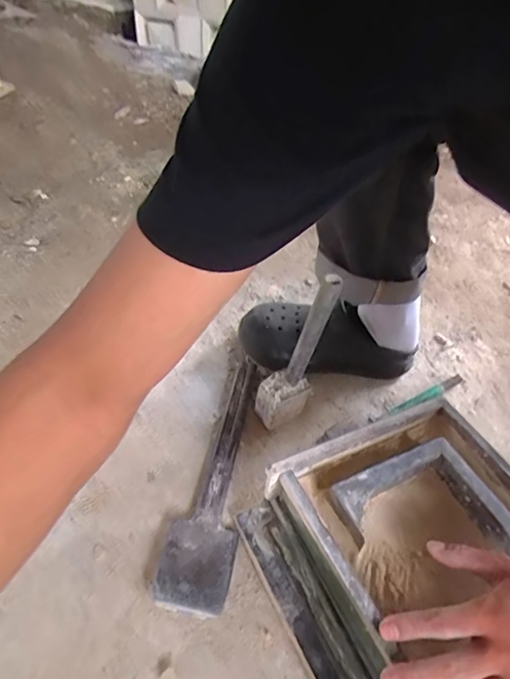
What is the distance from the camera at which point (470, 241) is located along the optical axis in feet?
3.44

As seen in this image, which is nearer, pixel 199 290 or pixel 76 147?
pixel 199 290

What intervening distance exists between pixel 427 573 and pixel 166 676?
0.26 m

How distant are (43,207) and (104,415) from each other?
93.3 centimetres

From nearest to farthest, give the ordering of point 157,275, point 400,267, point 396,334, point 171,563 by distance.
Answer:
point 157,275, point 171,563, point 400,267, point 396,334

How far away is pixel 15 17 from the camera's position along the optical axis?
219.1 centimetres

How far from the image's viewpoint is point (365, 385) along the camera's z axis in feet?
2.33

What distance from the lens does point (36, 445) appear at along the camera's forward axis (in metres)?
0.24

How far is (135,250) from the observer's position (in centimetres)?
23.1

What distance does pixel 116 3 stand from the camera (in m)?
2.31

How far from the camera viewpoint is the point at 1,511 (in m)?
0.24

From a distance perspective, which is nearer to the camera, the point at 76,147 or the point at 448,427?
the point at 448,427

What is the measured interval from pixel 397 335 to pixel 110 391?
50.7 cm

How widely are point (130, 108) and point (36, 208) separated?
79.3cm

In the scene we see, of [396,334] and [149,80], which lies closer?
[396,334]

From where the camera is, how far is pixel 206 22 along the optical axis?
2040 millimetres

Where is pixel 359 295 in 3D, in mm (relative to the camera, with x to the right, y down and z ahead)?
(134, -57, 599)

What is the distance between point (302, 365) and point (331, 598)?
250 millimetres

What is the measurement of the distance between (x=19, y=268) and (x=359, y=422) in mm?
665

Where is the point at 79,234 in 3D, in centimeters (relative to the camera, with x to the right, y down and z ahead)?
(-36.6, -21.9, 97.1)

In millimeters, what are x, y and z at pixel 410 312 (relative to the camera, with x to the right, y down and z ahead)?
(215, -37, 644)

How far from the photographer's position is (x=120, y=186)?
114.7 centimetres

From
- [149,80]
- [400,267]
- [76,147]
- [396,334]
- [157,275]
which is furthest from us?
[149,80]
